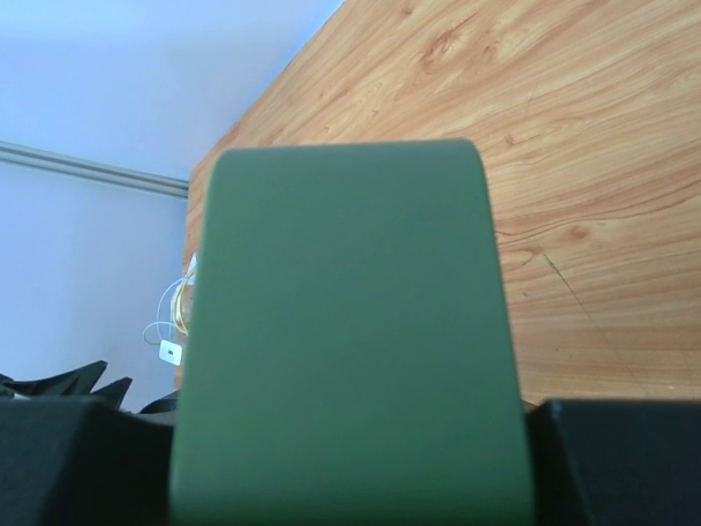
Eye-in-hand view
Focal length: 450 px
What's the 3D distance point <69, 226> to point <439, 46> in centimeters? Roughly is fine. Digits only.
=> 84
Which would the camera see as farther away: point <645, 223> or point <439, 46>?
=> point <439, 46>
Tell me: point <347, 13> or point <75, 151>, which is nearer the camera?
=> point <347, 13>
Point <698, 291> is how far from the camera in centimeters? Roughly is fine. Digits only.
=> 20
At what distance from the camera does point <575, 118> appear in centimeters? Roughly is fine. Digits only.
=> 26
